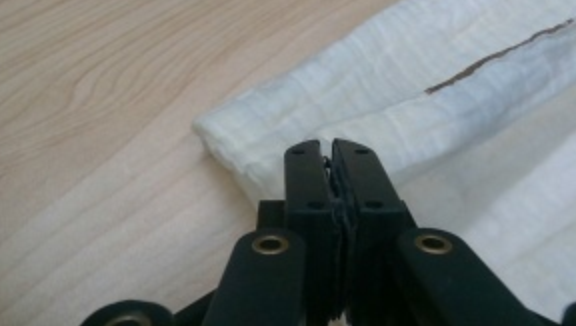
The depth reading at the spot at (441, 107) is 16.3 cm.
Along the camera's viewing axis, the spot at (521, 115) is 17.1 cm out.
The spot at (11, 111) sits 17.7 cm from the camera.
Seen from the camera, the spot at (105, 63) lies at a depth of 18.9 cm.
